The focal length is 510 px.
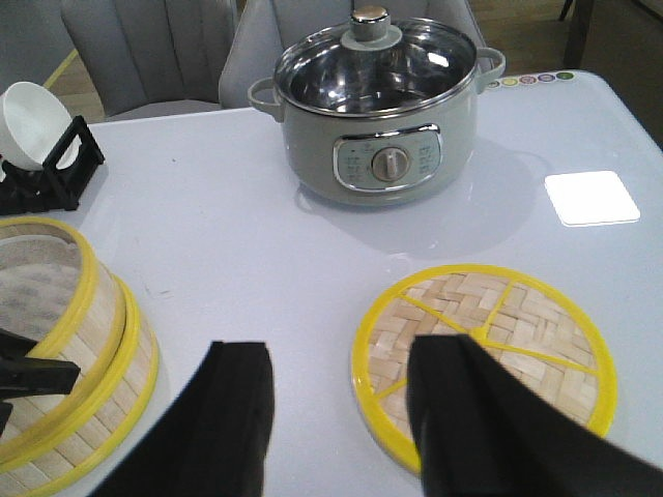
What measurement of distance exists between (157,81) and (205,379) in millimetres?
1592

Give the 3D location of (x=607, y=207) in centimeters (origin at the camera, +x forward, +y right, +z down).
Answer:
(59.2, 32.1, -3.3)

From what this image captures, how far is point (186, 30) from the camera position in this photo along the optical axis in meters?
1.407

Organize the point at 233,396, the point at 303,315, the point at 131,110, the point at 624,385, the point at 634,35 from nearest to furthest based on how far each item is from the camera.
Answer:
1. the point at 233,396
2. the point at 624,385
3. the point at 303,315
4. the point at 634,35
5. the point at 131,110

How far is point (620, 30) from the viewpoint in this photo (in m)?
1.385

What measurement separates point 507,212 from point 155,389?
1.407ft

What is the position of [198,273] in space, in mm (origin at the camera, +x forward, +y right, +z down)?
(592, -151, 43)

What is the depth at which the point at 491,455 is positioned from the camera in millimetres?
75

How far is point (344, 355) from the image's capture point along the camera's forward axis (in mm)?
491

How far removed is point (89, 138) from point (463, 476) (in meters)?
0.787

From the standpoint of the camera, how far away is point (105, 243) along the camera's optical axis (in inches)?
25.53

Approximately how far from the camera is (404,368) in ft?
1.441

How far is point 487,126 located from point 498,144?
45 mm

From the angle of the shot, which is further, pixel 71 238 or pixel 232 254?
pixel 232 254

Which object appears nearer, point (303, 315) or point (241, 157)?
point (303, 315)

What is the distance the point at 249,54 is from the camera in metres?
0.911

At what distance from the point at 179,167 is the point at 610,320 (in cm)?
58.3

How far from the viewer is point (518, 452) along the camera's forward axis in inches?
2.81

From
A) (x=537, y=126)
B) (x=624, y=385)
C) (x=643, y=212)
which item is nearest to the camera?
(x=624, y=385)

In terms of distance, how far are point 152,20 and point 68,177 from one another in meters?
0.898

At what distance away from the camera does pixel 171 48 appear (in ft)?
4.811

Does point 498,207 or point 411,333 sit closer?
point 411,333

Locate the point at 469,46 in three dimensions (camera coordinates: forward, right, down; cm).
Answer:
(59.9, 16.5, -22.2)
